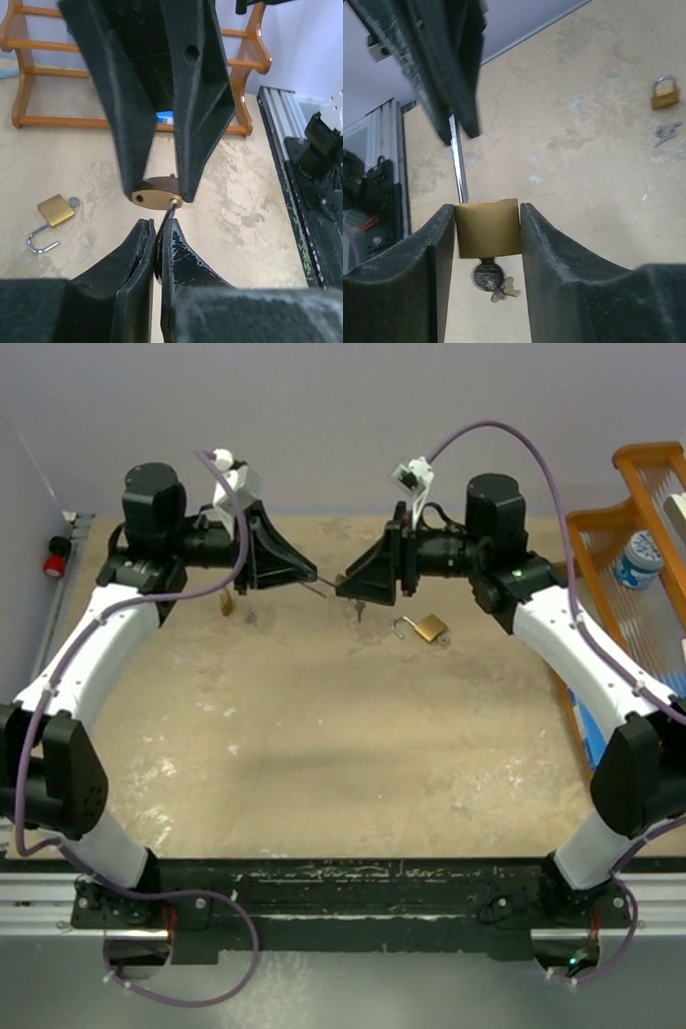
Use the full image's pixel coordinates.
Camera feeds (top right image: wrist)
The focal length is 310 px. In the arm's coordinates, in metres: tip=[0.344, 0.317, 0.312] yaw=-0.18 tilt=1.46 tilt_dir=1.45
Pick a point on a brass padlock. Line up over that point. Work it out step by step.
Brass padlock: at (487, 232)
Where the gripper would land: (487, 207)
Error right in the picture ≈ 0.001 m
Error up in the picture ≈ -0.013 m
Picture right, in the arm's axes = (cos(yaw), sin(yaw)) = (cos(-0.18), sin(-0.18)) = (0.984, -0.179)
Picture up, in the arm's axes = (-sin(yaw), cos(yaw)) = (0.179, 0.984)
Move = error right × picture right + error up × picture up = 0.001 × (0.984, -0.179) + (-0.013) × (0.179, 0.984) = (-0.001, -0.013) m
New position = tip + move = (0.344, 0.317) + (-0.001, -0.013) = (0.343, 0.304) m
Distance to move = √((-0.001)² + (-0.013)²) = 0.013 m
Lined up before moving (within 0.02 m)? 0.013 < 0.02, so yes
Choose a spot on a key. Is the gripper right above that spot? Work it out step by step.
Key: at (491, 277)
Where the gripper would land: (487, 207)
Error right in the picture ≈ -0.003 m
Error up in the picture ≈ -0.030 m
Picture right, in the arm's axes = (cos(yaw), sin(yaw)) = (cos(-0.18), sin(-0.18)) = (0.984, -0.179)
Picture up, in the arm's axes = (-sin(yaw), cos(yaw)) = (0.179, 0.984)
Move = error right × picture right + error up × picture up = -0.003 × (0.984, -0.179) + (-0.030) × (0.179, 0.984) = (-0.008, -0.029) m
New position = tip + move = (0.344, 0.317) + (-0.008, -0.029) = (0.336, 0.288) m
Distance to move = √((-0.008)² + (-0.029)²) = 0.030 m
Lined up (within 0.02 m)? 0.030 ≥ 0.02, so no
